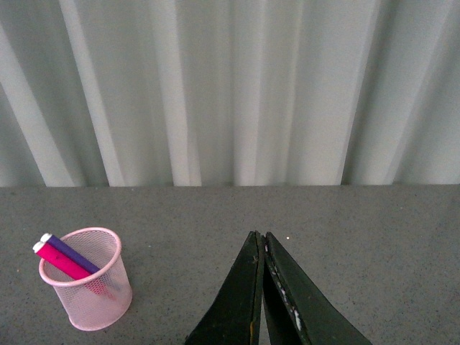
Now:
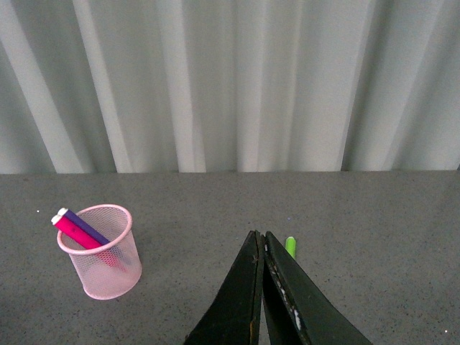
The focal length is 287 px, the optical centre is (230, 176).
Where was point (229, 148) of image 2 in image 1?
[226, 160]
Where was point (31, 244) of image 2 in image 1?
[15, 265]
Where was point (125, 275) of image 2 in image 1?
[113, 303]
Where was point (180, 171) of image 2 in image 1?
[175, 185]
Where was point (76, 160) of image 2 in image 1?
[66, 173]
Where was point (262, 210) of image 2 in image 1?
[260, 228]
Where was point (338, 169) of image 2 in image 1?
[338, 183]
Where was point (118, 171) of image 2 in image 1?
[111, 184]
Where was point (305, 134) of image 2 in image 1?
[304, 146]
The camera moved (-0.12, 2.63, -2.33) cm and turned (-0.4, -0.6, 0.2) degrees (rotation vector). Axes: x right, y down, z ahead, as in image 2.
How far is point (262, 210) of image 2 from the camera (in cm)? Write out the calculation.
In image 1: (260, 228)
Lens distortion: small
With the camera's turn undone = (260, 228) rotated by (0.4, 0.6, -0.2) degrees = (263, 226)
Disparity in y = 226 - 210 = 16 px
Pixels from centre = 226 - 176 = 50 px
Depth = (focal length * move down - pixels from centre * move ahead) / disparity = (287 * 2.63 - 50 * (-2.33)) / 16 = (754.81 - (-116.5)) / 16 = 871.31 / 16 = 54.5 cm
